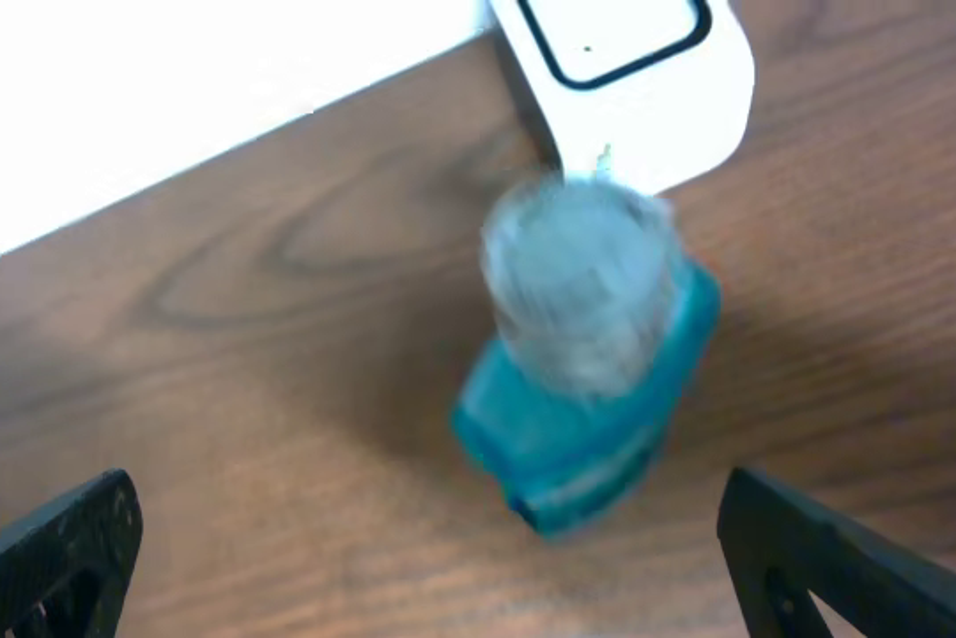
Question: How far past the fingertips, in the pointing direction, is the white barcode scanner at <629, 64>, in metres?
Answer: approximately 0.189 m

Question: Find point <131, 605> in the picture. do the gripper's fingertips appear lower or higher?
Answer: higher

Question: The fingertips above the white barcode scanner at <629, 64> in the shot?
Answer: no

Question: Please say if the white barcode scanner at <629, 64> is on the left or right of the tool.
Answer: right

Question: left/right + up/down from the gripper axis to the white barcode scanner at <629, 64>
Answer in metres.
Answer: right 0.085 m / up 0.068 m

